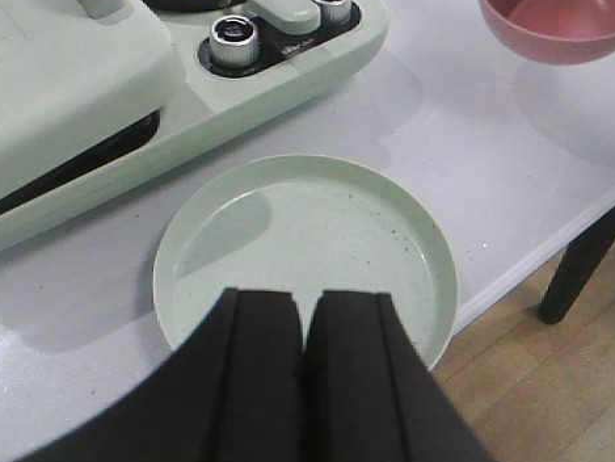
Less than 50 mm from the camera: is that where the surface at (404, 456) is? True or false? False.
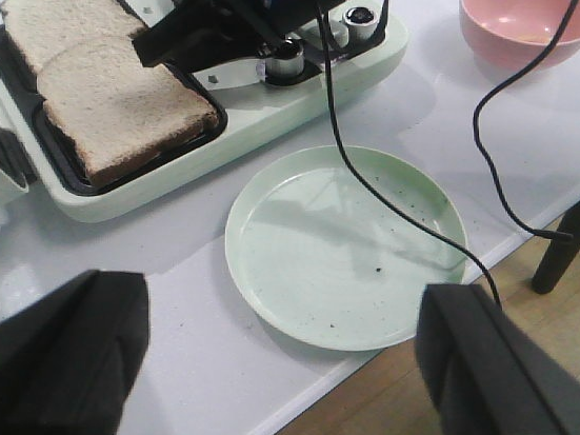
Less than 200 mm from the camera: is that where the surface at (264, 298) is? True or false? False.
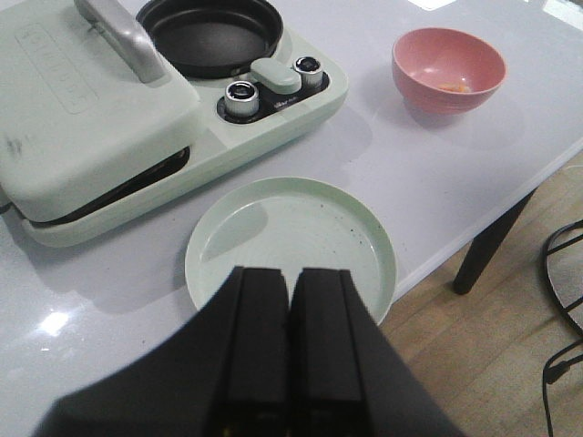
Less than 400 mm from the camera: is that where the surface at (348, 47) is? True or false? False.
